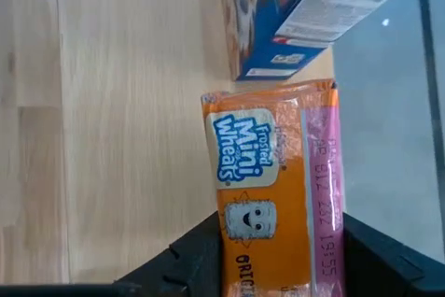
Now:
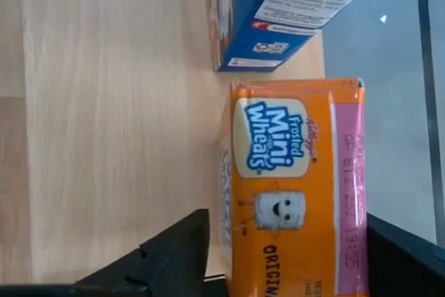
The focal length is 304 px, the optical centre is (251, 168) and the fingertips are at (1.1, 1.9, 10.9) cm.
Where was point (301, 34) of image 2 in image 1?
[317, 46]
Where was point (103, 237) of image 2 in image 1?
[132, 237]
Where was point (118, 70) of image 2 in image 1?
[145, 81]
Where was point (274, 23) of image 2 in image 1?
[293, 38]
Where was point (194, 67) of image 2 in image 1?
[213, 77]
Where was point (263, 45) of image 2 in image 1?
[281, 56]
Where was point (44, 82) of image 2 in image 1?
[78, 94]
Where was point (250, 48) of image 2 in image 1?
[269, 59]
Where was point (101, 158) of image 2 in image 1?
[130, 163]
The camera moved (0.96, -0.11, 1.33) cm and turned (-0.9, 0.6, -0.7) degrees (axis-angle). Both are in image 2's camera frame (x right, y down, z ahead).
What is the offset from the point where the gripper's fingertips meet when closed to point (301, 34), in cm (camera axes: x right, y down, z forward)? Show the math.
In image 1: (317, 46)
Lens distortion: small, but the shift is too small to rely on once the turn is undone
Estimated depth ~ 15.1 cm
Right of the camera = (x - centre x) * depth / focal length = (301 - 251) * 15.1 / 304 = 2.5 cm
Down from the camera = (y - centre y) * depth / focal length = (34 - 168) * 15.1 / 304 = -6.7 cm
From the fingertips = (right, down, depth) - fingertips = (2.5, -6.7, 15.1) - (1.1, 1.9, 10.9) = (1.4, -8.6, 4.2) cm
Between the fingers? no
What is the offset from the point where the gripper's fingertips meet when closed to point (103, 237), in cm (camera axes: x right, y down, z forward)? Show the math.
In image 1: (132, 237)
Lens distortion: small
Corrected for the turn = (132, 237) rotated by (0.9, -0.6, 0.7) degrees = (128, 231)
Shift in x = 128 - 103 = 25 px
Pixels from centre = 128 - 251 = -123 px
Depth = (focal length * move right - pixels from centre * move ahead) / shift = (304 * 0.96 - (-123) * 1.33) / 25 = (291.84 - (-163.59)) / 25 = 455.43 / 25 = 18.2 cm
Right of the camera ~ -9.0 cm
Down from the camera ~ 4.2 cm
From the fingertips = (right, down, depth) - fingertips = (-9.0, 4.2, 18.2) - (1.1, 1.9, 10.9) = (-10.1, 2.3, 7.3) cm
Between the fingers? no
